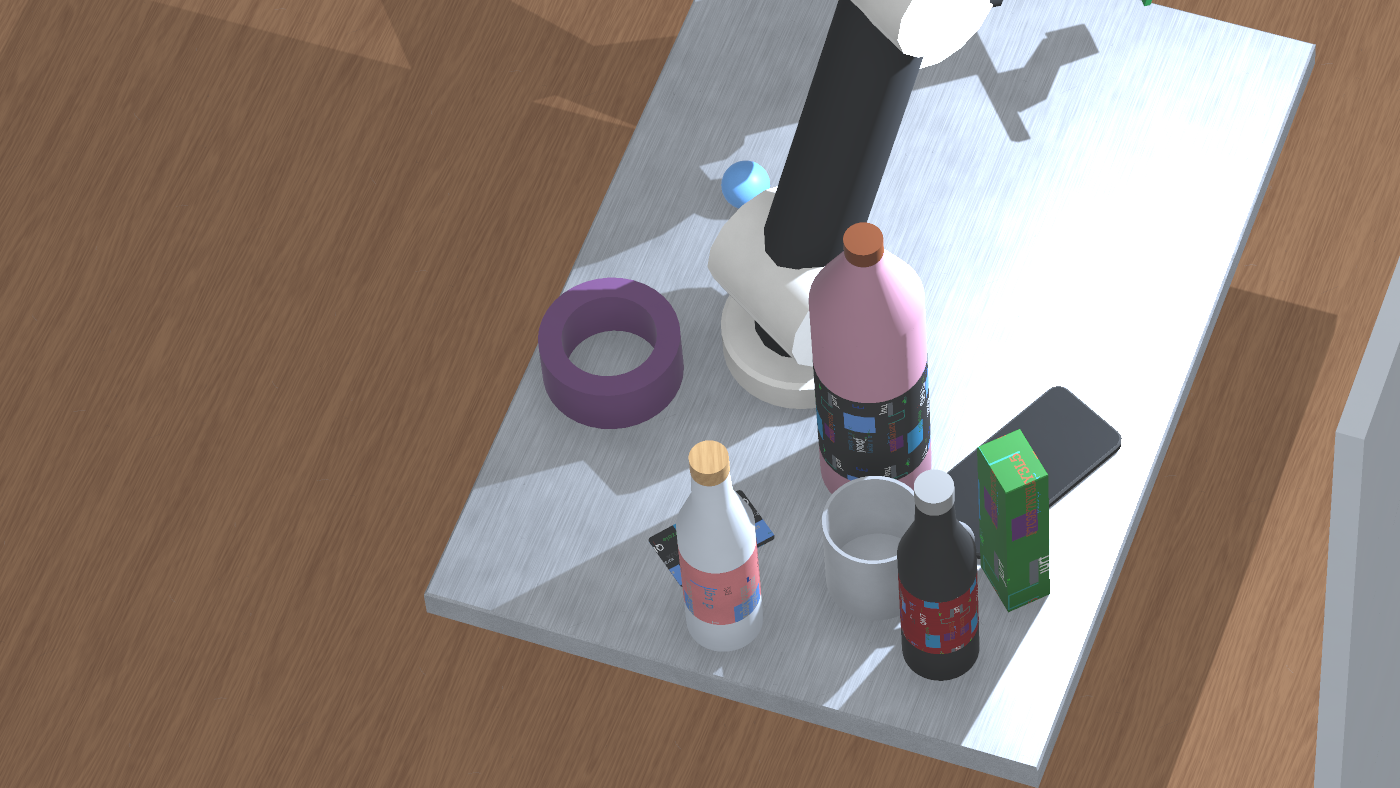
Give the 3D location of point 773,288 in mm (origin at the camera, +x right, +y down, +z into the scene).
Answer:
(57, -82, 4633)

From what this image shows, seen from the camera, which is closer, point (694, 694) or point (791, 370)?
point (791, 370)

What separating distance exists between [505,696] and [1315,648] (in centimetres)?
75.1

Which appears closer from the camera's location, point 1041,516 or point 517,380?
point 1041,516

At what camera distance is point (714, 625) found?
4573 mm

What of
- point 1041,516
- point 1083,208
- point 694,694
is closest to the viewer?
point 1041,516

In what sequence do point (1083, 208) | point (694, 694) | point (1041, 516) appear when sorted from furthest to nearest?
point (694, 694) > point (1083, 208) > point (1041, 516)

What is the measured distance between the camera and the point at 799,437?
4710 millimetres

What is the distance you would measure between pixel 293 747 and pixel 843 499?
105.5 centimetres

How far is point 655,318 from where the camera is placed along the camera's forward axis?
185.92 inches

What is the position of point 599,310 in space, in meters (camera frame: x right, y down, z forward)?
(-0.080, -0.067, 4.750)

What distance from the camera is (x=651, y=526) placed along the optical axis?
15.325 feet

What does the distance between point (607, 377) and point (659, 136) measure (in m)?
0.276

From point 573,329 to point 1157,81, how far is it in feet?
1.761

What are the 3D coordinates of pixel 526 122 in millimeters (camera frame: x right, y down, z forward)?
(-172, -269, 5879)

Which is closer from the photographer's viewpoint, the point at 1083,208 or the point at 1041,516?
the point at 1041,516

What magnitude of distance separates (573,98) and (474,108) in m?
0.099

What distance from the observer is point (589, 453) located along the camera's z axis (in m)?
4.712

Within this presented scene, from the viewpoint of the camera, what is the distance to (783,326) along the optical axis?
463.2 centimetres

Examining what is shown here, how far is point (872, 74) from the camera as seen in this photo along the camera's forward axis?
4.489 m

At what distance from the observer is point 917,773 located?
5.445 meters

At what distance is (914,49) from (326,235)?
1470 mm

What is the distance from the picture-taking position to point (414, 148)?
5869 millimetres
